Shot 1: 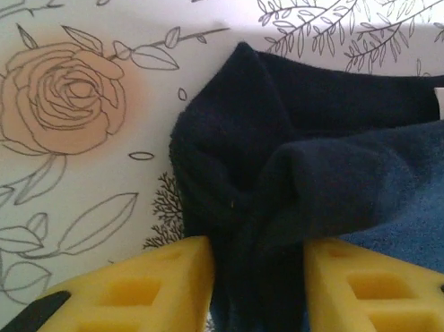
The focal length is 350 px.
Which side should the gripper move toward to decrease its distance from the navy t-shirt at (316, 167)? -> right
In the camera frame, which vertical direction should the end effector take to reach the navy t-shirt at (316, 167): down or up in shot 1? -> up
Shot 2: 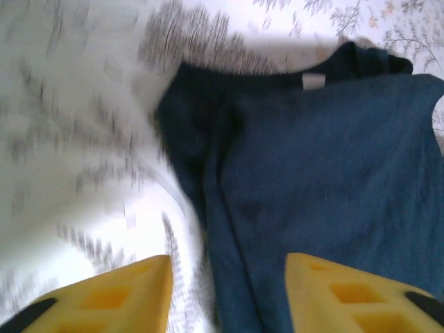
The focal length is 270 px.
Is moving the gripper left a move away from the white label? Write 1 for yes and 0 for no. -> 1
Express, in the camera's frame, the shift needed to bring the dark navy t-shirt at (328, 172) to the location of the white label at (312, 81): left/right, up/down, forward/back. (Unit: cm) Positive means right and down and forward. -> (-0.3, -6.3, +2.1)
